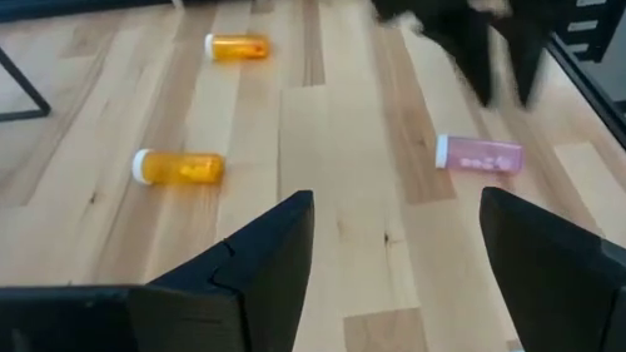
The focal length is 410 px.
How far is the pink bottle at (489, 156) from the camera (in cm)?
30.4
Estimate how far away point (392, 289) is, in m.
0.253
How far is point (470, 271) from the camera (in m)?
0.259
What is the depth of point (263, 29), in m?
0.480
